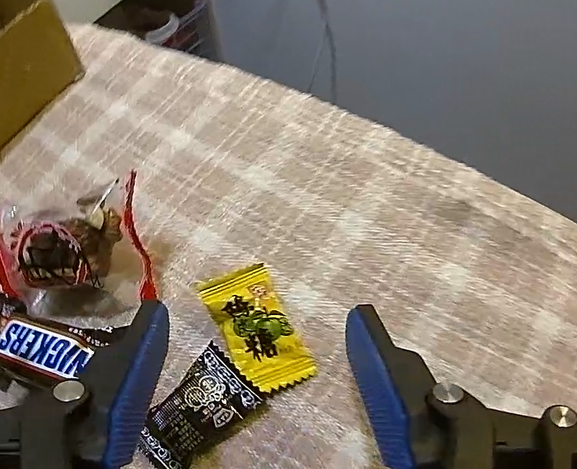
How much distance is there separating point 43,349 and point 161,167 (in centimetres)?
10.3

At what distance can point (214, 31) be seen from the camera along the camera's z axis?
764 mm

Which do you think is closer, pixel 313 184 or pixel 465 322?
pixel 465 322

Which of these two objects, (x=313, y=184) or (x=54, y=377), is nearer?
(x=54, y=377)

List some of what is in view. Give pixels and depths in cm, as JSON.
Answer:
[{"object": "yellow candy", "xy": [258, 337], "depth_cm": 14.6}, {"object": "cloth-covered table", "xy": [453, 220], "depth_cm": 17.1}, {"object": "black sachet", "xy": [204, 411], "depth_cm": 13.3}]

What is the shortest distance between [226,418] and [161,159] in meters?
0.127

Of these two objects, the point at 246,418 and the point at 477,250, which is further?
the point at 477,250

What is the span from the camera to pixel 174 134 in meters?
0.203

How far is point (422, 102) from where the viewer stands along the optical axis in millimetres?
633

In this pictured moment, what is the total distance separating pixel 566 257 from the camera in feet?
0.519

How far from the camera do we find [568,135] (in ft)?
1.663

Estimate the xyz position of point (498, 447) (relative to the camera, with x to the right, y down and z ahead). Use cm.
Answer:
(4.3, 4.3, 6.8)

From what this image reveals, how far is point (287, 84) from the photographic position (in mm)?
785

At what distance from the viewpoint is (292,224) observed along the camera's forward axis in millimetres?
175

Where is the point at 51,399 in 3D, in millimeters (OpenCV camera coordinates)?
(-46, 34, 68)

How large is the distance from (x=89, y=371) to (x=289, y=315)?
0.288 feet

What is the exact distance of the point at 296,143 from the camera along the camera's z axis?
19.5 centimetres

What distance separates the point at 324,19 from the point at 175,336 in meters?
0.603
